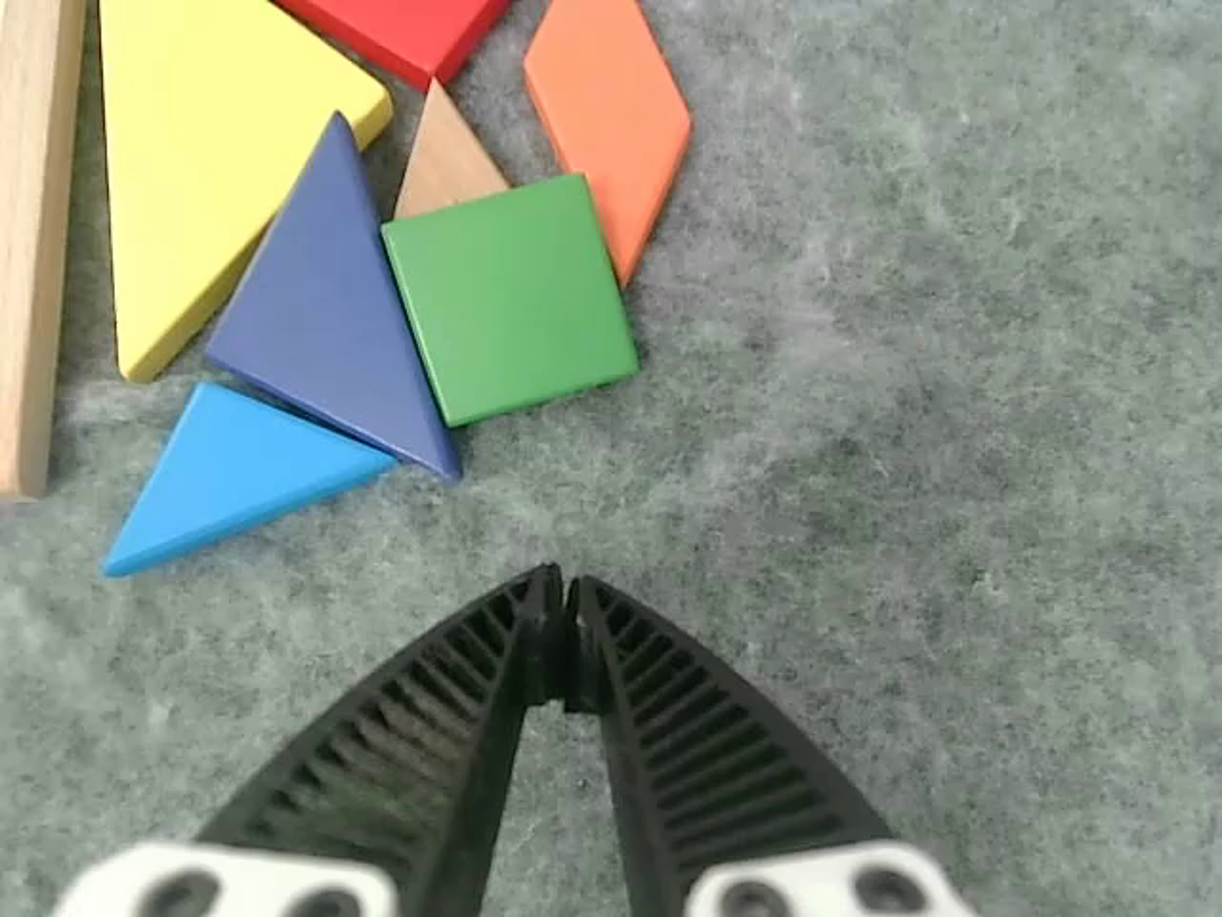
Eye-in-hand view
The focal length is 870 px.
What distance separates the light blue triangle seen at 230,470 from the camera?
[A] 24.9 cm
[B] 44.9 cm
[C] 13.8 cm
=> [C]
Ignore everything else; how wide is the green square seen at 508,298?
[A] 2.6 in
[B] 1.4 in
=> [B]
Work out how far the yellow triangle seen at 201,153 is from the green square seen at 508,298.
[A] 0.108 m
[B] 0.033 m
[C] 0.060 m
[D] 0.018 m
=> [C]
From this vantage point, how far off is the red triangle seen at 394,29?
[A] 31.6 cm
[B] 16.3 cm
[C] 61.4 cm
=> [B]
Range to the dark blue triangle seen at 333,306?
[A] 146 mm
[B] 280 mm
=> [A]
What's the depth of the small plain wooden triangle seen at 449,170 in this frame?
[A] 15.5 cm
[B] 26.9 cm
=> [A]
